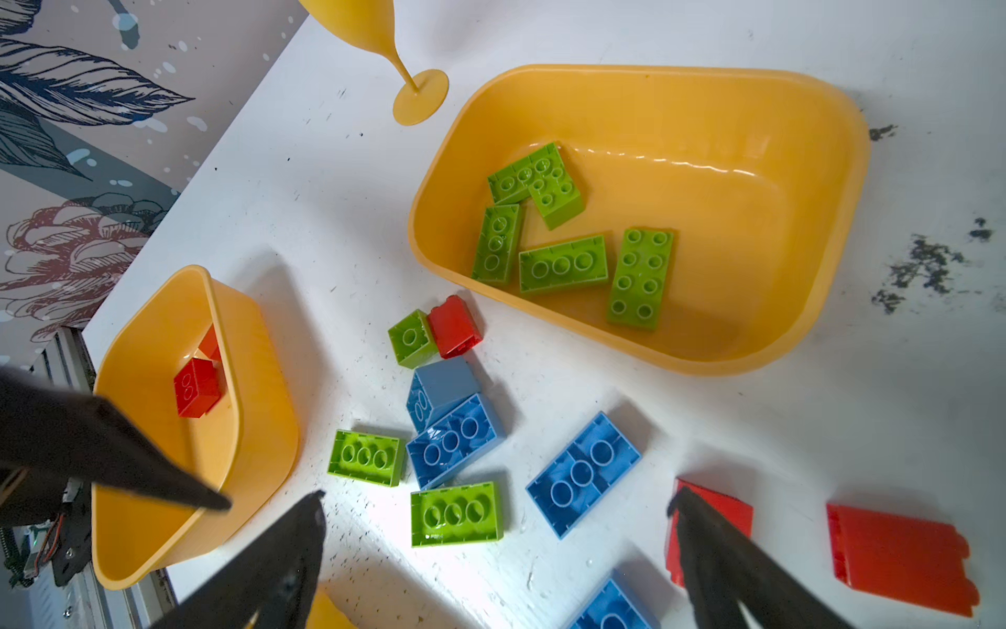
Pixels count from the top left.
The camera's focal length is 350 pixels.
If a scanner read the photo column by column starting from the right, which would it reach first: the red lego located at (899, 557) or the blue lego located at (445, 383)? Format: JSON
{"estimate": "the red lego"}
If a second camera were placed far out along the first camera's view direction, facing back at it, which object would it see as more distant, the green lego located at (456, 514) or the red lego located at (899, 557)? Format: JSON
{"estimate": "the red lego"}
Starting at the blue lego located at (445, 383) in the picture, which direction, left or right, leads horizontally to the blue brick located at (599, 457)? Format: JSON
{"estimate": "right"}
Suppose a sound pulse were emitted from the camera. Which would it hit later, the blue lego located at (445, 383) or the red lego located at (899, 557)? Format: JSON
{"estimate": "the blue lego"}
If the blue brick located at (599, 457) were moved halfway toward the red lego located at (899, 557), would it then be right of the red lego located at (899, 557) in the camera's view? Format: JSON
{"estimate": "no"}
